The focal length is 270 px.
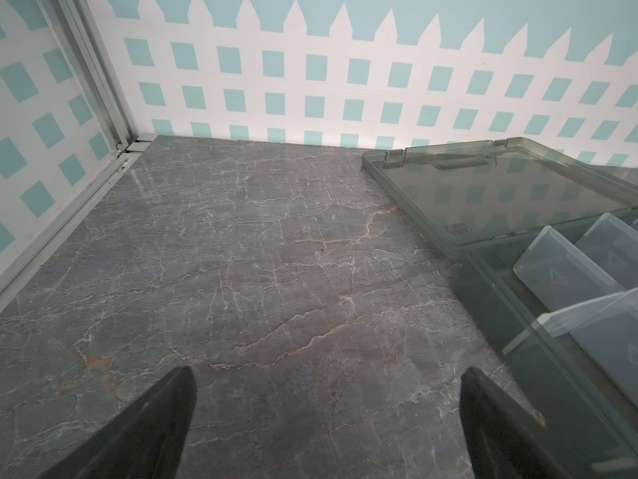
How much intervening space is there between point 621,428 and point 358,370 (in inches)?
5.34

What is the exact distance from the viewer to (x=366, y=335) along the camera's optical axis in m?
0.209

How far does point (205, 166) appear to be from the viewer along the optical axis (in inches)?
13.70

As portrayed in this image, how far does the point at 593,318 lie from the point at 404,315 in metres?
0.136

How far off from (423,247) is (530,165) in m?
0.269

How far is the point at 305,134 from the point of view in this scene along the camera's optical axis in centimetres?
43.5

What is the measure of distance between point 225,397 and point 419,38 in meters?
0.434

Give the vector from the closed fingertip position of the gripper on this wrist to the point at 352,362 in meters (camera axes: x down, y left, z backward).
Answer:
(0.034, -0.023, -0.100)

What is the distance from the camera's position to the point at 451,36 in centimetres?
34.6

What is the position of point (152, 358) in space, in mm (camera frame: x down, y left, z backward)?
(77, 115, -189)

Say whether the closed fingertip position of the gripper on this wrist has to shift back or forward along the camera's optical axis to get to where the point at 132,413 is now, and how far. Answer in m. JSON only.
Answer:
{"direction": "back", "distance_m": 0.019}

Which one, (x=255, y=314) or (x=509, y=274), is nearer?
(x=255, y=314)

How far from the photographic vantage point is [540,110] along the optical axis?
40.8cm

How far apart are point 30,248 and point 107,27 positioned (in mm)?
272

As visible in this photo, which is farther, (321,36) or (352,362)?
(321,36)

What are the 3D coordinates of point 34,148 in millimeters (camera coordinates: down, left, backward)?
(-96, 322, -306)

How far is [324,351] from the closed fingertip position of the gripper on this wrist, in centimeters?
10.8

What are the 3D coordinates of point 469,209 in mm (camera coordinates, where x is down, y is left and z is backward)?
(-34, -181, -315)

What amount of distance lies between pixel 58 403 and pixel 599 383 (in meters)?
0.363

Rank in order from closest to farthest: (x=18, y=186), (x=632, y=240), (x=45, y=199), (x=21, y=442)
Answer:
1. (x=21, y=442)
2. (x=632, y=240)
3. (x=18, y=186)
4. (x=45, y=199)

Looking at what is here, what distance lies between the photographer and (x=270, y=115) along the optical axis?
415mm

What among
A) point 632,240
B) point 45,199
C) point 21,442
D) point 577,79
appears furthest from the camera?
point 577,79

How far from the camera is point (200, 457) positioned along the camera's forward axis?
156 mm

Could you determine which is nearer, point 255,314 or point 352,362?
point 352,362

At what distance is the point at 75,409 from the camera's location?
0.551ft

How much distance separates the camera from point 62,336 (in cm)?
19.6

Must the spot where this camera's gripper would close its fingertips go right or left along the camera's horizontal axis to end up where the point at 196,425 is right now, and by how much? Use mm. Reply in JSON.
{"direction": "left", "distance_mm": 75}
